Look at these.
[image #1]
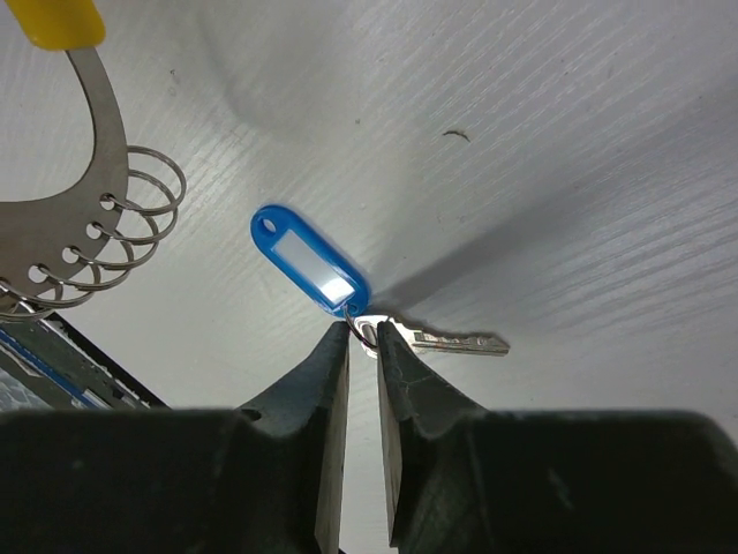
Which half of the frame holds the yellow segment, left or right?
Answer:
left
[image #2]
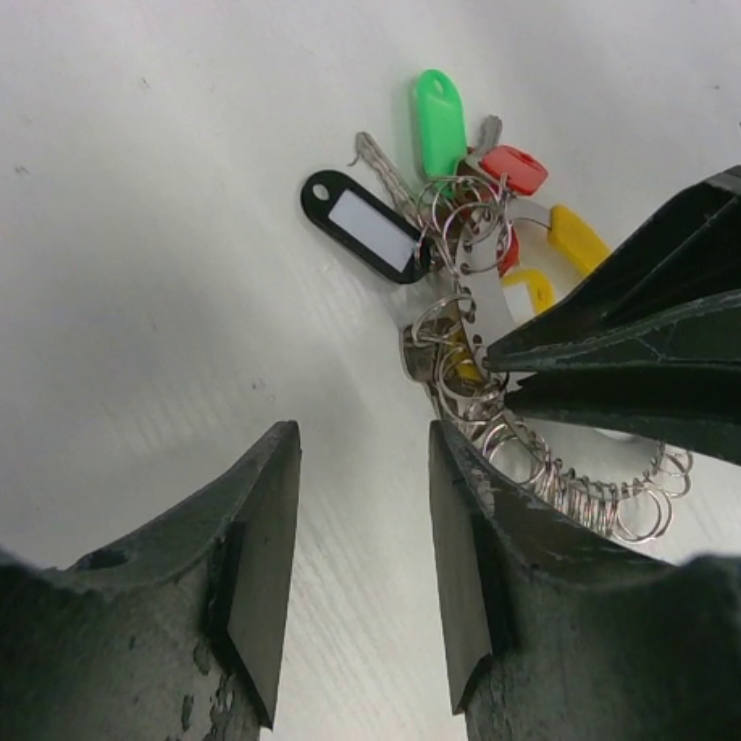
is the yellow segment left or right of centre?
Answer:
right
